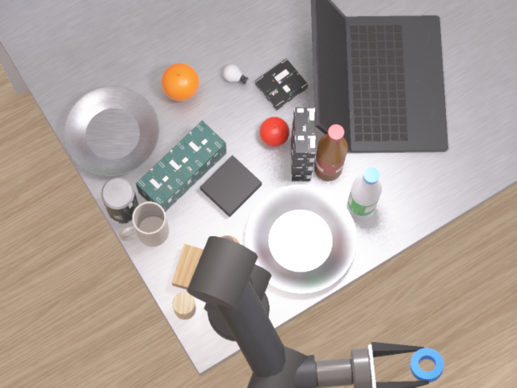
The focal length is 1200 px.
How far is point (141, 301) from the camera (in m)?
3.13
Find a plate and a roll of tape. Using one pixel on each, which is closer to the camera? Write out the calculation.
Plate: pixel (111, 131), depth ≈ 253.8 cm
Roll of tape: pixel (429, 355), depth ≈ 222.6 cm
Comparison: 222.6 < 253.8
Answer: roll of tape
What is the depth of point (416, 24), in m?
2.60
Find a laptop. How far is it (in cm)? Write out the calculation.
Location: (379, 80)
Edges: (377, 16), (381, 152)
Apparent size = √((381 - 377)² + (152 - 16)²) = 136 px
Physical size ≈ 30.8 cm
Depth = focal length · physical size / apparent size = 1200 · 30.8 / 136 = 271.8 cm
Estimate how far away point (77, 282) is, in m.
3.14
